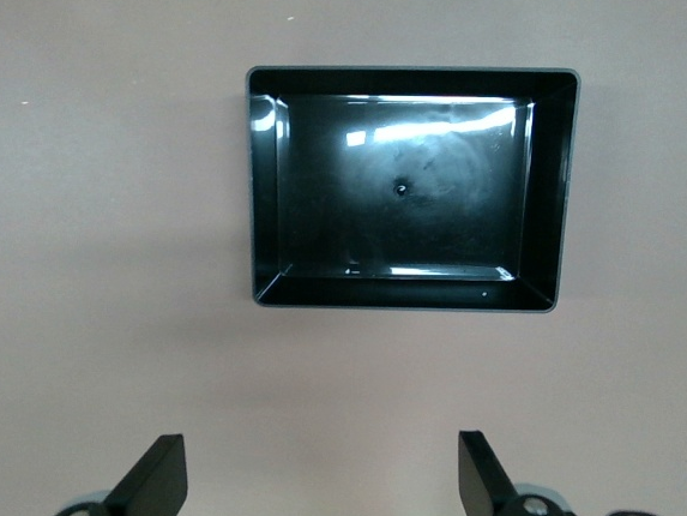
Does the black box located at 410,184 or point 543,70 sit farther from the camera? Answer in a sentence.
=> The black box located at 410,184 is the more distant one.
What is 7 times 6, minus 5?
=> Thirty-seven
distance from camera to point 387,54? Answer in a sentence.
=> The camera is 0.533 m from point 387,54.
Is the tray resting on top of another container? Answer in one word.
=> No
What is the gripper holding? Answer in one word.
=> Nothing
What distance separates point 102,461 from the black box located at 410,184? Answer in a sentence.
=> I get 0.571 m.
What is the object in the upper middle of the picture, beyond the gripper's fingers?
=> A black rectangular tray
